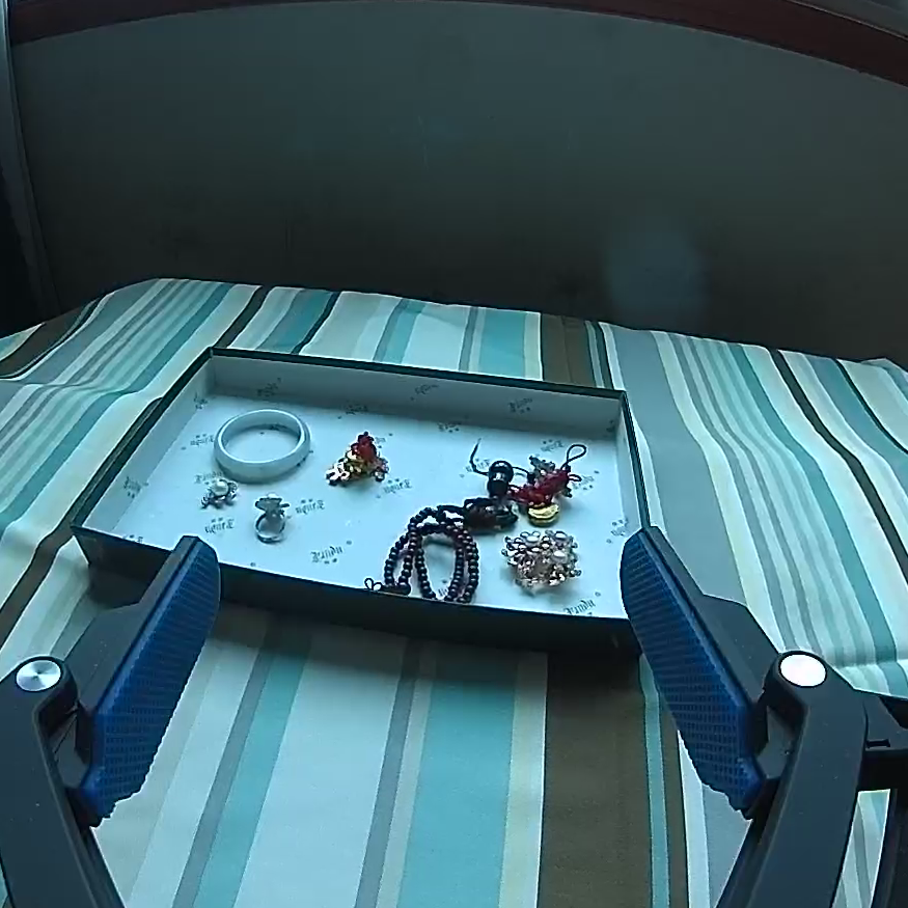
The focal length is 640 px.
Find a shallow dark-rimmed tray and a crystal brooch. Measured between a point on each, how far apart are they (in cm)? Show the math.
Shallow dark-rimmed tray: pixel (352, 604), depth ≈ 30.8 cm
Crystal brooch: pixel (544, 554), depth ≈ 35.1 cm
Gap across the image ≈ 10.7 cm
Depth gap = 35.1 - 30.8 = 4.3 cm
Straight-line distance = √(gap across the image² + depth gap²) = √(10.7² + 4.3²) = 11.5 cm
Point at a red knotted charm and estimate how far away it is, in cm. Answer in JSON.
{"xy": [539, 490], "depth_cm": 39.6}
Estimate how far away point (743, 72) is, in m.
0.684
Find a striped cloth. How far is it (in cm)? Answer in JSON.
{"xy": [373, 775], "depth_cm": 24.9}
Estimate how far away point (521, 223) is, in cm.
84.8
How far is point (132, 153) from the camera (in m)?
0.856
